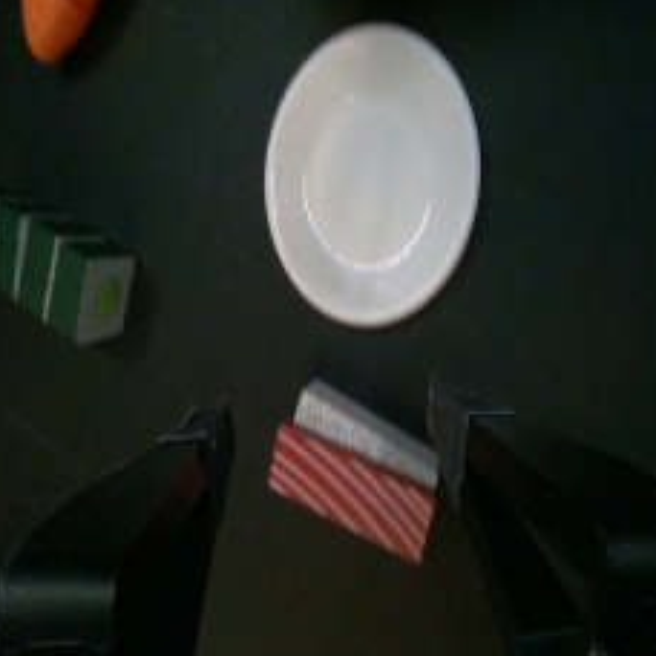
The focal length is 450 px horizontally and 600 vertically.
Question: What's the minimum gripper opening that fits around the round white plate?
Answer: 9.4cm

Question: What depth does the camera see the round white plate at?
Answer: 19.9cm

